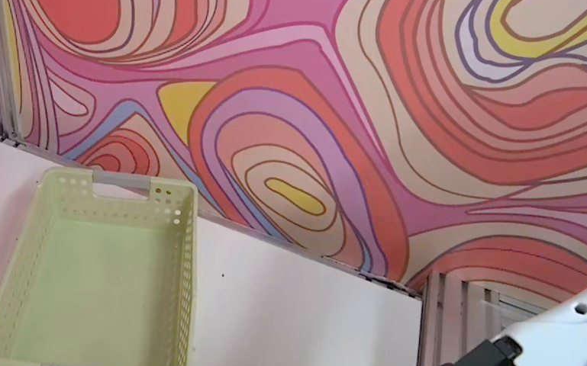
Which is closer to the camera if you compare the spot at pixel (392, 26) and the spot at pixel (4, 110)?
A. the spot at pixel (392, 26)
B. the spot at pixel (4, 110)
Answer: A.
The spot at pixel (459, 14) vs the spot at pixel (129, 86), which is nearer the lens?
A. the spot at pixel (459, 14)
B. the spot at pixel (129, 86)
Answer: A.
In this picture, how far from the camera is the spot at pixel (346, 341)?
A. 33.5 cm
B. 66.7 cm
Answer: B.
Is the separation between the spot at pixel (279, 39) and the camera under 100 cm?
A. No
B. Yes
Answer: B.
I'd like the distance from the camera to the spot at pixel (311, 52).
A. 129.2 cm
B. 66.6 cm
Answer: B.
